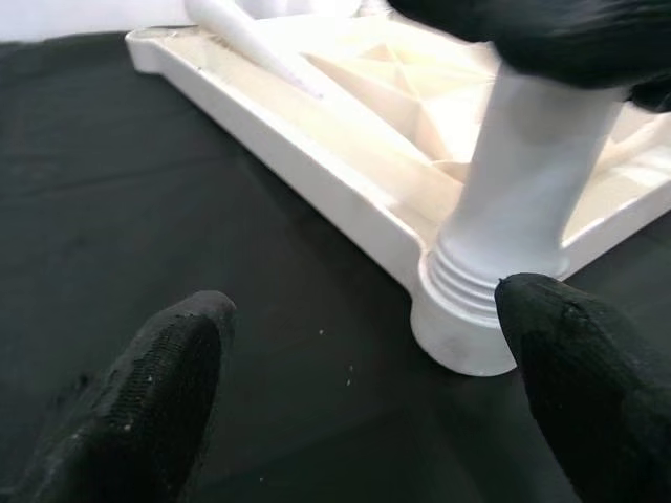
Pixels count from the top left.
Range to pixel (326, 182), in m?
Maybe 0.215 meters.
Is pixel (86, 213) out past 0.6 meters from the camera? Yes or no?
no
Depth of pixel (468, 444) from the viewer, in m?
The camera is 0.146 meters from pixel (468, 444).
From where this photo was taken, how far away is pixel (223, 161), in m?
The depth is 0.290 meters.
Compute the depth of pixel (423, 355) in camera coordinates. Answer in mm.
About 174 millimeters.
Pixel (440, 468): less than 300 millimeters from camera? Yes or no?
yes
